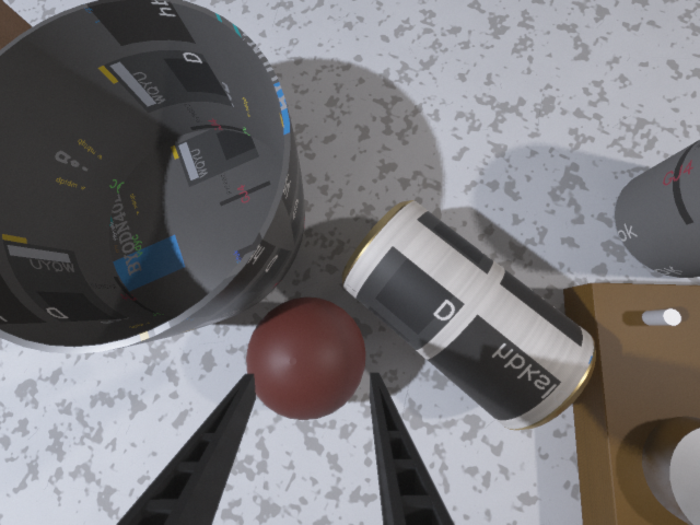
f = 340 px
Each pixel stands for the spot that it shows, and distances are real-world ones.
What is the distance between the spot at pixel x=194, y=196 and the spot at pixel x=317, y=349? 16.3 cm
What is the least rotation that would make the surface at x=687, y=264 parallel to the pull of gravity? 0°
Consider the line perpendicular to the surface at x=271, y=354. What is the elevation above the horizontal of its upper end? 69°
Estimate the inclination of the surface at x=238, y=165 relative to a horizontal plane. 0°
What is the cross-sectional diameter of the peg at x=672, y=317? 0.8 cm
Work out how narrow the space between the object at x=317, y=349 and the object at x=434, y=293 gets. 1.0 cm
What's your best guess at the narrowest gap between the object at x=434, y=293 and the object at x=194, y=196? 3.4 cm
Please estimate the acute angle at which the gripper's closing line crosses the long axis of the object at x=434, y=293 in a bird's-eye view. 41°
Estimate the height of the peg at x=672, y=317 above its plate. 1.4 cm
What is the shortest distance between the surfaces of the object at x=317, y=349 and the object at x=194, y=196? 1.2 cm
